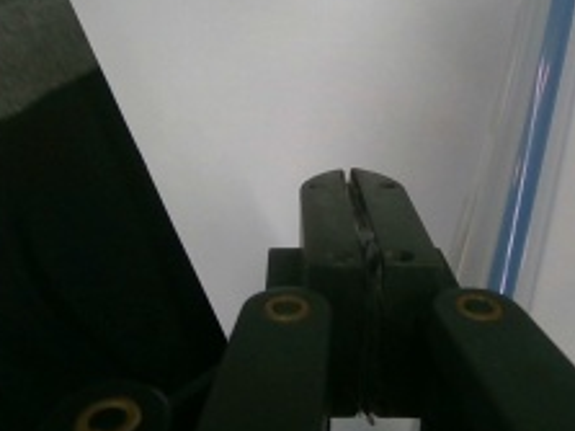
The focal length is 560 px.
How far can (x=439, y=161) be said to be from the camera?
171 millimetres

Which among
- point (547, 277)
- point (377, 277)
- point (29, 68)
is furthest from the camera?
point (29, 68)

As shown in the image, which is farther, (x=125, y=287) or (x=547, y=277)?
(x=125, y=287)

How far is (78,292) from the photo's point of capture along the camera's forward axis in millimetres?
281

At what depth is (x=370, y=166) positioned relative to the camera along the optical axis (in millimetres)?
174

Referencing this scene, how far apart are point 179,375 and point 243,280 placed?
4.65 inches

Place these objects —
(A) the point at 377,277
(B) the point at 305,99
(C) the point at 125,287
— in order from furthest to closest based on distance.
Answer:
1. (C) the point at 125,287
2. (B) the point at 305,99
3. (A) the point at 377,277

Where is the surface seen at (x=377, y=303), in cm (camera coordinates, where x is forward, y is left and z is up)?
(8.2, -1.3, -1.3)

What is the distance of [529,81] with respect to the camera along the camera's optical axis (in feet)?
0.56

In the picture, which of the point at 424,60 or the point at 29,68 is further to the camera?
the point at 29,68

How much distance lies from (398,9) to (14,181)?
22.6 cm

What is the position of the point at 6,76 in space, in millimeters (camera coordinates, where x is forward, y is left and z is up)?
(1161, 584, 290)

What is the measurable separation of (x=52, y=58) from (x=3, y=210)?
0.97 meters

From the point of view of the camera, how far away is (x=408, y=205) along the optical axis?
10.5 centimetres

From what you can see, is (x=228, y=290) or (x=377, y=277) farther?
(x=228, y=290)

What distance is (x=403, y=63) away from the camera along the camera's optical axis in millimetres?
182

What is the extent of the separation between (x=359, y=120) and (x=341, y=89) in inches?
0.50

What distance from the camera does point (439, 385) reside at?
74mm

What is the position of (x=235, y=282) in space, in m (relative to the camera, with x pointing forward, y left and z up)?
(0.171, 0.015, -0.020)

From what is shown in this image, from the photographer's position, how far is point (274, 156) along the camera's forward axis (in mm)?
180

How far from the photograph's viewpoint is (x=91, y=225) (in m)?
0.29

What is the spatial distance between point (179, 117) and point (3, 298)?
0.526ft
